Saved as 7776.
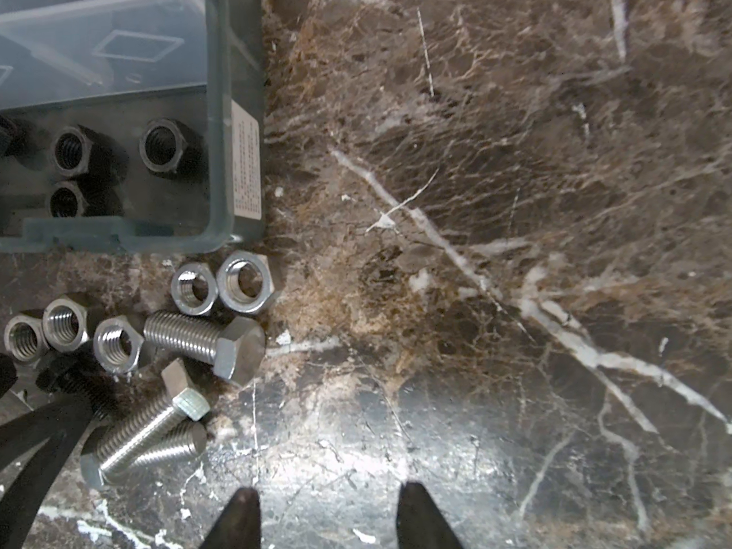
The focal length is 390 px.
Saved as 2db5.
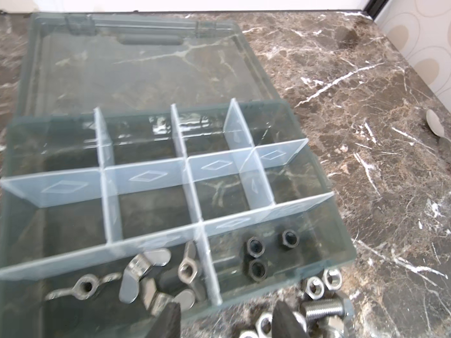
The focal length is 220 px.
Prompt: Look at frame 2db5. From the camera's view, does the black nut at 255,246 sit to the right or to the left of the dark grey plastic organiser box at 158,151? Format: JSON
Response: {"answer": "right"}

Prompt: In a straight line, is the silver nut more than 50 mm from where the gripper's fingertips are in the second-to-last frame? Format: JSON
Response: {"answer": true}

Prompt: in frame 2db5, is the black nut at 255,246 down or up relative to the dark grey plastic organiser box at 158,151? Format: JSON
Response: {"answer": "down"}

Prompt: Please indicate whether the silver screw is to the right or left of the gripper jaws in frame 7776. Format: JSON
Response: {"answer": "left"}

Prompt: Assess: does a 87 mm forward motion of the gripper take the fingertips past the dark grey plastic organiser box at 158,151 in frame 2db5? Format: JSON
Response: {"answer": false}

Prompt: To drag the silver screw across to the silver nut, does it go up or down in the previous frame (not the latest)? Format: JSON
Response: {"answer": "up"}

